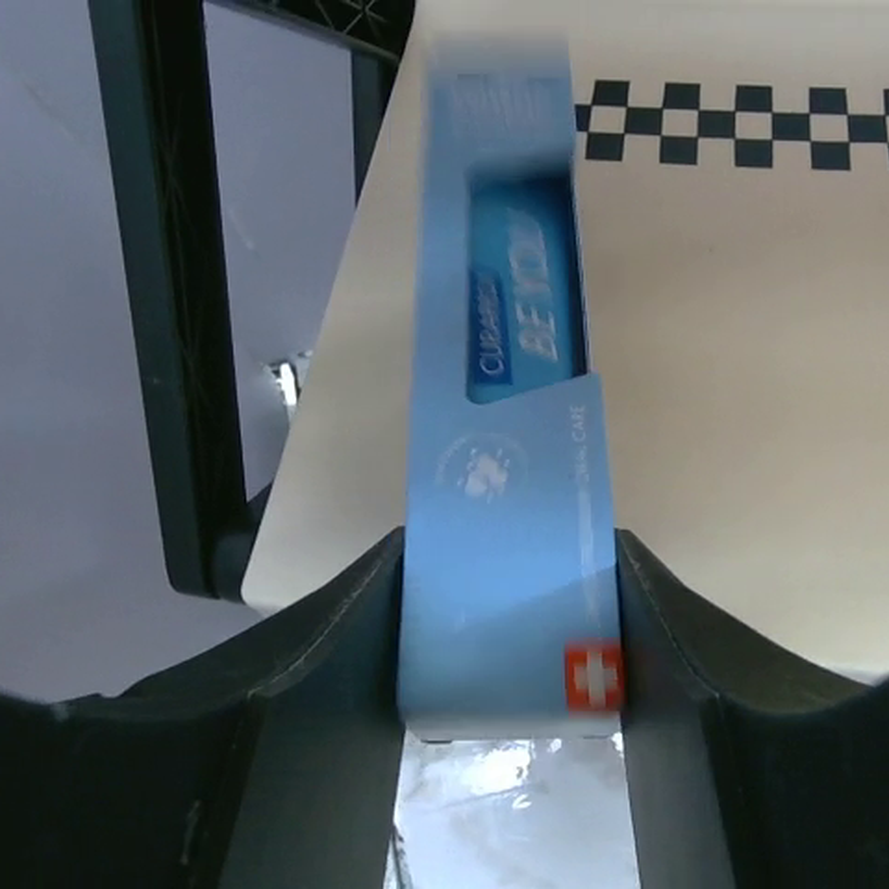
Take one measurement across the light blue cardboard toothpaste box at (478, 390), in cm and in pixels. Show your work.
Real size ≈ 3.7 cm
Edges: (413, 390), (601, 390)
Size in pixels = 601 − 413 = 188 px
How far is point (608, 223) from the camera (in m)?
0.229
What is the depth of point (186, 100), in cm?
16.7
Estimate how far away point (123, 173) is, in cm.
16.2
